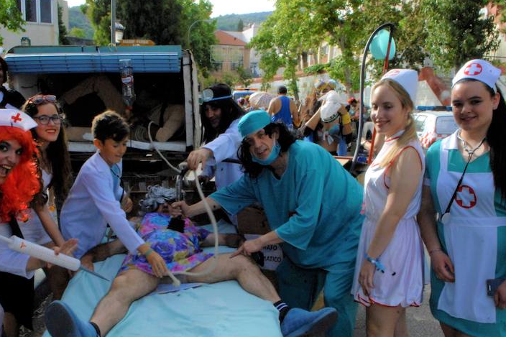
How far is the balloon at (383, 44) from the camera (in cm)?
446.1
